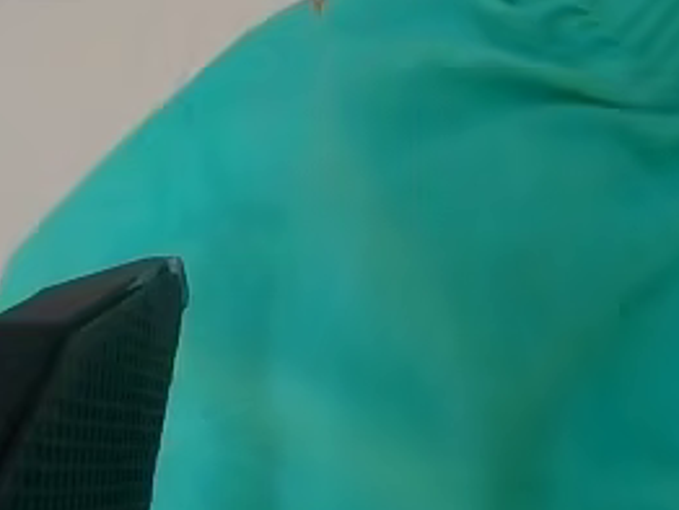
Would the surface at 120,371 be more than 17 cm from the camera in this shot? no
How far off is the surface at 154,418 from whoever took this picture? roughly 9.8 cm
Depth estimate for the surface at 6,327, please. roughly 8.3 cm
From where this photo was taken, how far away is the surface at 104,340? roughly 8.4 cm
